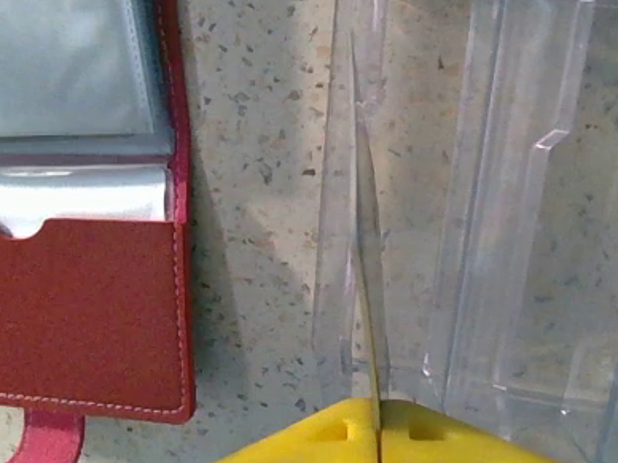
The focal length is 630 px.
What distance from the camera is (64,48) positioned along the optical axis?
0.519ft

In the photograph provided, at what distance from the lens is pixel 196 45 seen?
162mm

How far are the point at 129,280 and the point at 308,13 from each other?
8.7cm

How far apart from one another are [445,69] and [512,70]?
0.61 inches

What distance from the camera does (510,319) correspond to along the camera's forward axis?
0.16 meters

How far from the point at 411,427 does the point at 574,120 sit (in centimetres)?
9.1

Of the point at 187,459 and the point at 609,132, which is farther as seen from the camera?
the point at 187,459

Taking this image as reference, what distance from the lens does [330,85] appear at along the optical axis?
15.4 centimetres

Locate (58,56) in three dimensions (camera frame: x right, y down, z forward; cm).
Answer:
(-6.2, -4.4, 16.0)

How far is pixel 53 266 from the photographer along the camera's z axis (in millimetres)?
184

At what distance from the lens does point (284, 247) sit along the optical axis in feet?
0.57

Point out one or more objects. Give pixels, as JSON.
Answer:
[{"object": "credit card", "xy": [373, 272]}, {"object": "clear box", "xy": [607, 210]}]

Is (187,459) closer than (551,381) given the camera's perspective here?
No

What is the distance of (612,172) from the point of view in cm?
14.1

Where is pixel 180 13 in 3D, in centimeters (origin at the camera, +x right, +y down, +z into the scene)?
(-3.3, -5.6, 16.0)

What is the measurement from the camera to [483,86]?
14.2 centimetres

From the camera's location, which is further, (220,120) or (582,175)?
(220,120)

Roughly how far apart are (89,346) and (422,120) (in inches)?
4.48
